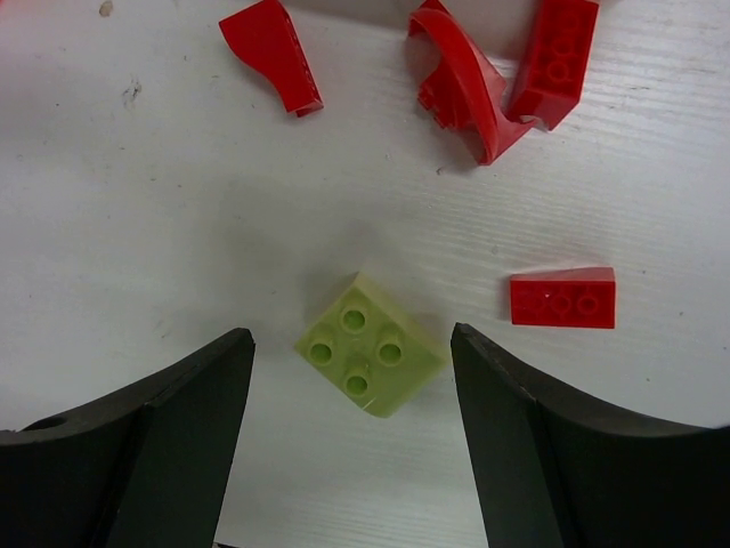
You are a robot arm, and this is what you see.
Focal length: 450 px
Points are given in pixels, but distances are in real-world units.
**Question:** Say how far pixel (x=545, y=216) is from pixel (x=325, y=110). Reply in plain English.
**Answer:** Straight line: 83 millimeters.

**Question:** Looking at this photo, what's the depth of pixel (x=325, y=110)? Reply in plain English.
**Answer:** Estimated at 151 millimeters.

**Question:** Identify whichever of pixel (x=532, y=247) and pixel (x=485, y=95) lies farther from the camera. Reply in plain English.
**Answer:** That's pixel (x=532, y=247).

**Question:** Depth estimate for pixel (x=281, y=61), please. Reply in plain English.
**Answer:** Around 135 millimeters.

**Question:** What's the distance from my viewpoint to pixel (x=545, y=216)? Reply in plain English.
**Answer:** 154 millimeters.

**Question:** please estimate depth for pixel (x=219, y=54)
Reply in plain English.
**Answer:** 149 millimeters from the camera.

